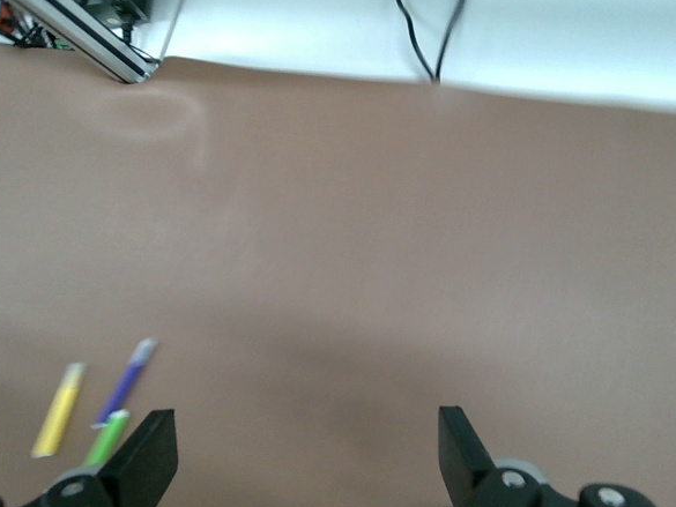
Compute the depth of point column 270, row 66 in camera coordinates.
It's about 63.6 cm away.
Compute the depth of point column 584, row 441 in camera coordinates.
It's about 43.6 cm away.
Compute the depth of point column 634, row 138 in camera coordinates.
It's about 47.5 cm away.
Compute the depth of point column 297, row 482 in camera coordinates.
It's about 50.9 cm away.
Compute the depth of point column 569, row 449 in camera coordinates.
It's about 43.8 cm away.
Compute the depth of point column 535, row 248 in camera coordinates.
It's about 48.3 cm away.
Has point column 629, row 69 got more than 70 cm of space between it and the camera? Reply YES or NO.
NO.
